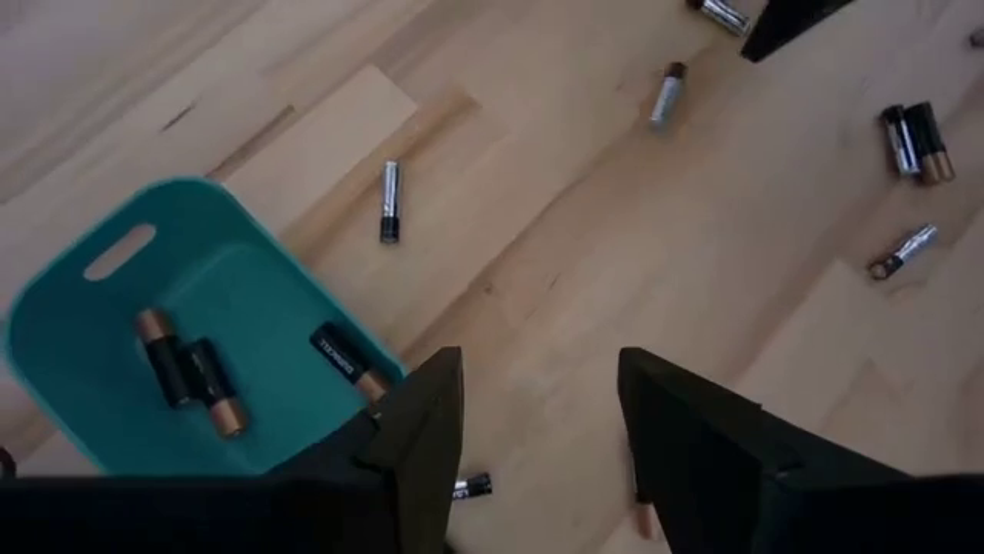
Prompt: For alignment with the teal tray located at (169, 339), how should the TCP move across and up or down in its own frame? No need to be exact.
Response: 169 millimeters to the left; 53 millimeters down

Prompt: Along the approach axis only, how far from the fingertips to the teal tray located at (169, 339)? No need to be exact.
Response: 119 millimeters

